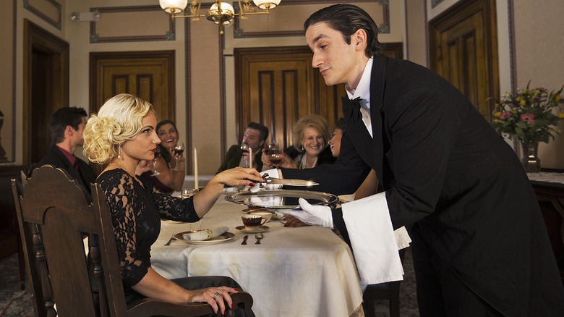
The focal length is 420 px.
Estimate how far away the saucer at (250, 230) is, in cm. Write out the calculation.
Edges: (235, 229), (269, 228)
Real size ≈ 15.0 cm
Size in the image = sqrt((269 - 235)^2 + (229 - 228)^2) = 34 px
Depth = focal length * real size / size in the image = 420 * 15.0 / 34 = 185.3 cm
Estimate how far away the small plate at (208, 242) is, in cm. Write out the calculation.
Edges: (173, 237), (233, 238)
Real size ≈ 23.7 cm
Size in the image = sqrt((233 - 173)^2 + (238 - 237)^2) = 60 px
Depth = focal length * real size / size in the image = 420 * 23.7 / 60 = 165.9 cm
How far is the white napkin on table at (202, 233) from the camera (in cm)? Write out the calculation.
Edges: (183, 238), (229, 229)
Real size ≈ 18.6 cm
Size in the image = sqrt((229 - 183)^2 + (238 - 229)^2) = 47 px
Depth = focal length * real size / size in the image = 420 * 18.6 / 47 = 166.2 cm
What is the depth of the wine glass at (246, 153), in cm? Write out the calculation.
Edges: (246, 143), (245, 167)
Real size ≈ 18.0 cm
Size in the image = sqrt((246 - 245)^2 + (167 - 143)^2) = 24 px
Depth = focal length * real size / size in the image = 420 * 18.0 / 24 = 315.0 cm
